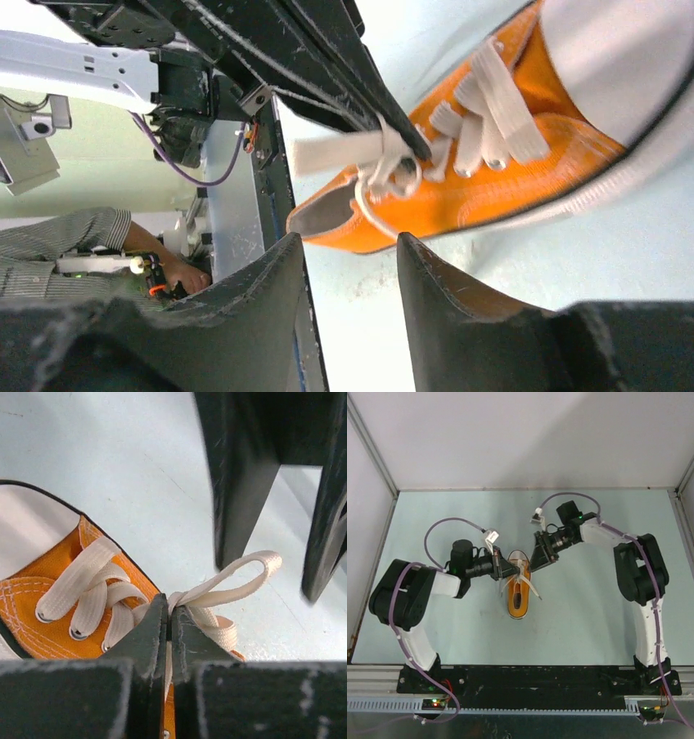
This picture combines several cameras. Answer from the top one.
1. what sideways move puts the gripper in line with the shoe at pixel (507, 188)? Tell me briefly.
7.0 centimeters to the right.
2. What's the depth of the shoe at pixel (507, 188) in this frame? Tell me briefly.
15.3 centimeters or so.
